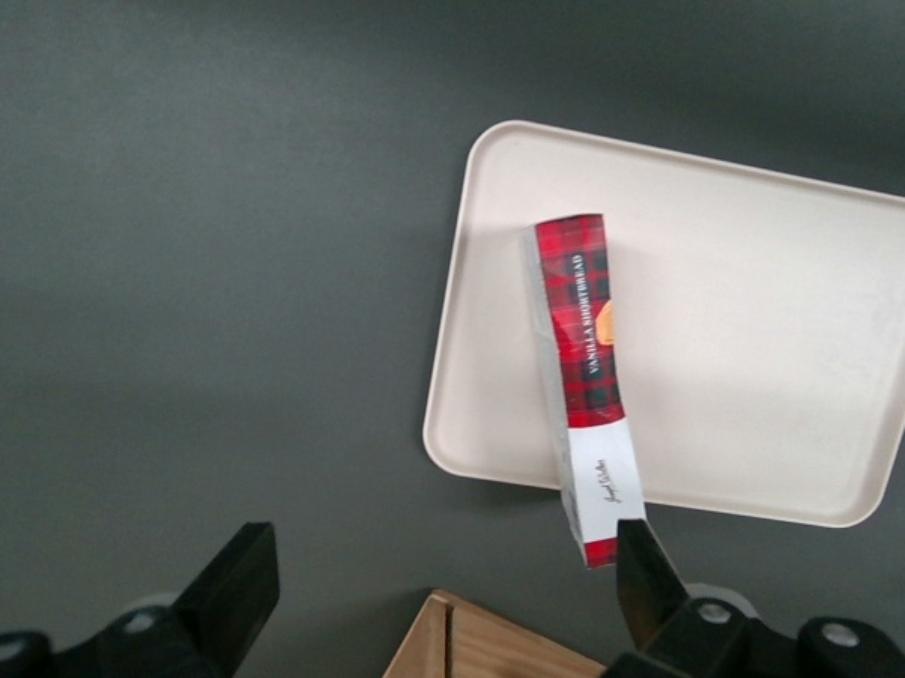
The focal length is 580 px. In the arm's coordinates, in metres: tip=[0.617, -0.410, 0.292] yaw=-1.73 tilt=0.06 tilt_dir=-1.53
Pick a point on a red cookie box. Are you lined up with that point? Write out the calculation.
Red cookie box: pixel (587, 358)
Where the gripper would land: (446, 350)
Offset right in the picture ≈ 0.080 m
Offset up in the picture ≈ 0.014 m
Picture right, in the arm's axes = (cos(yaw), sin(yaw)) = (cos(-1.73), sin(-1.73)) = (-0.159, -0.987)
Picture up, in the arm's axes = (-sin(yaw), cos(yaw)) = (0.987, -0.159)
Move = offset right × picture right + offset up × picture up = 0.080 × (-0.159, -0.987) + 0.014 × (0.987, -0.159) = (0.001, -0.081) m
New position = tip + move = (0.617, -0.410) + (0.001, -0.081) = (0.618, -0.491) m
Distance to move = √(0.001² + (-0.081)²) = 0.081 m
Lined up (within 0.02 m)? 0.081 ≥ 0.02, so no
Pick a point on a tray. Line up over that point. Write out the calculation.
Tray: pixel (752, 331)
Where the gripper would land: (446, 350)
Offset right in the picture ≈ 0.234 m
Offset up in the picture ≈ 0.010 m
Picture right, in the arm's axes = (cos(yaw), sin(yaw)) = (cos(-1.73), sin(-1.73)) = (-0.159, -0.987)
Picture up, in the arm's axes = (-sin(yaw), cos(yaw)) = (0.987, -0.159)
Move = offset right × picture right + offset up × picture up = 0.234 × (-0.159, -0.987) + 0.010 × (0.987, -0.159) = (-0.027, -0.233) m
New position = tip + move = (0.617, -0.410) + (-0.027, -0.233) = (0.590, -0.643) m
Distance to move = √((-0.027)² + (-0.233)²) = 0.235 m
Already lined up (within 0.02 m)? 0.235 ≥ 0.02, so no
